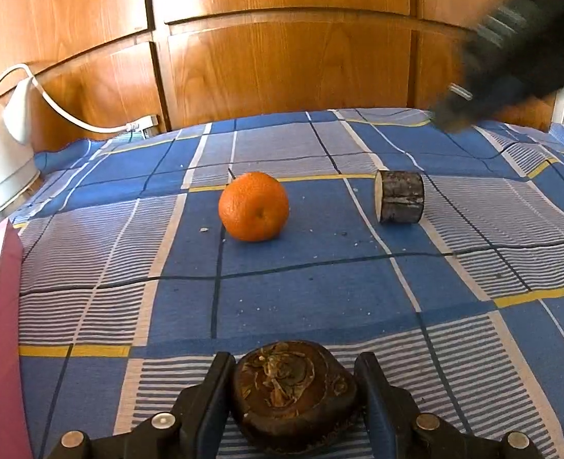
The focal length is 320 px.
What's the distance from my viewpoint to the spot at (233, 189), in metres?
About 0.178 metres from the camera.
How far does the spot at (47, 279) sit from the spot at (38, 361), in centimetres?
Around 7.2 centimetres, point to point.
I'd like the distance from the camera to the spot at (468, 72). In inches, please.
Somewhere near 4.5 inches.
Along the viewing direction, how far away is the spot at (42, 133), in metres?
0.406 metres or so.
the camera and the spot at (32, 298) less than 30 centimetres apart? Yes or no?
yes
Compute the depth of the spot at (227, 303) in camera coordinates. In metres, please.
The camera is 0.148 metres from the spot at (227, 303).
